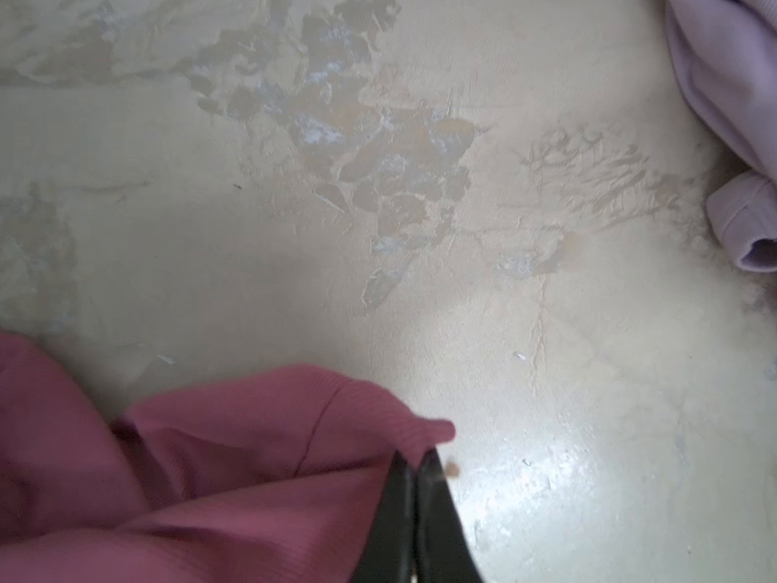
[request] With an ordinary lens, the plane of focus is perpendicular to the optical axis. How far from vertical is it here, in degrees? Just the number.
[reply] 88
